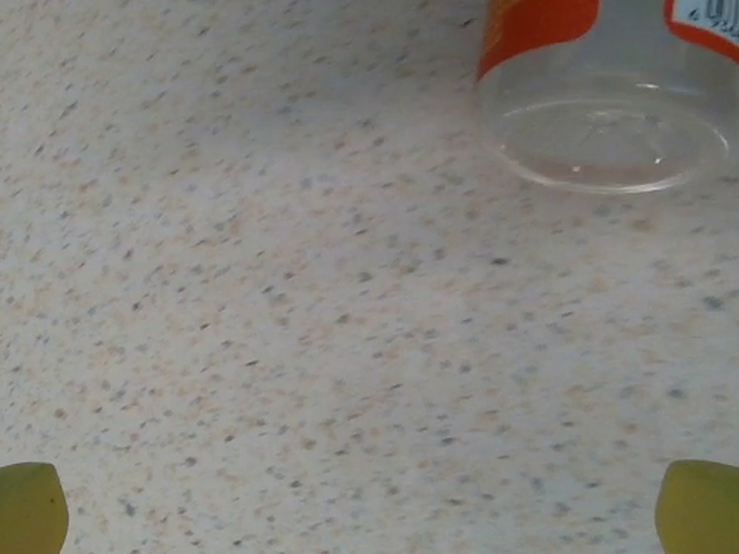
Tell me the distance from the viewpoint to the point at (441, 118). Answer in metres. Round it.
0.18 m
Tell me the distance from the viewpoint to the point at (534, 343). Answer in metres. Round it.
0.17 m
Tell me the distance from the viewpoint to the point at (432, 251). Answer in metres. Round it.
0.18 m
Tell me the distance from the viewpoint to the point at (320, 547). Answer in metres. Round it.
0.18 m
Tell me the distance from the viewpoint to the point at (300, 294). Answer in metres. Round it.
0.19 m
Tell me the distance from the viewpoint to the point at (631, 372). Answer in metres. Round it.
0.17 m
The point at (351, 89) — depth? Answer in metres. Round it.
0.19 m
